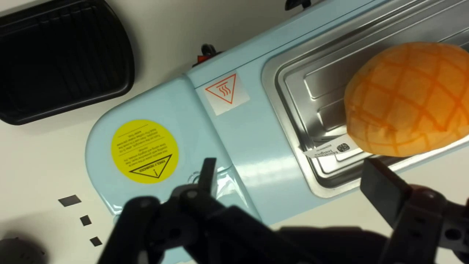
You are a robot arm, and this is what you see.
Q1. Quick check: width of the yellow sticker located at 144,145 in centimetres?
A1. 6.4 cm

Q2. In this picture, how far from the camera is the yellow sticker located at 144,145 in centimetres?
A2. 25.4 cm

